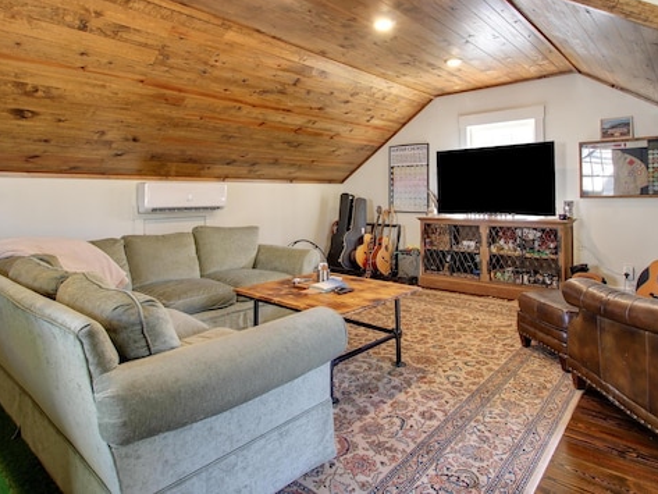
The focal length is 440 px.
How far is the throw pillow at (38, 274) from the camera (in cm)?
188.3
